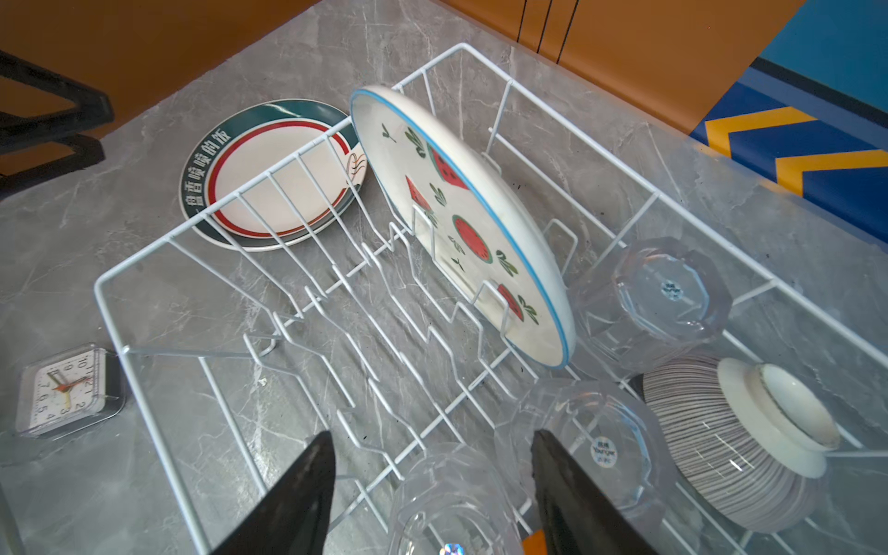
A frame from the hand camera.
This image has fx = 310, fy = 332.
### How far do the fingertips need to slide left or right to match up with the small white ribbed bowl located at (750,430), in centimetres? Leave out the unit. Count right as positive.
19.2

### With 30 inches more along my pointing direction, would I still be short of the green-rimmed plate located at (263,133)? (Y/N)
N

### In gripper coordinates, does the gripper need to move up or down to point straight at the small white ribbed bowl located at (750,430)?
down

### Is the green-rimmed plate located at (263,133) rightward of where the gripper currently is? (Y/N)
N

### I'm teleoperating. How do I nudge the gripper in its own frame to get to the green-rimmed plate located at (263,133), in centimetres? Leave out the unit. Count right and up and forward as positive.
-20.2, 5.4, 35.0

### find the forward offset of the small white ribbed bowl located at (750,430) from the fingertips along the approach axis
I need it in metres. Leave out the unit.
0.062

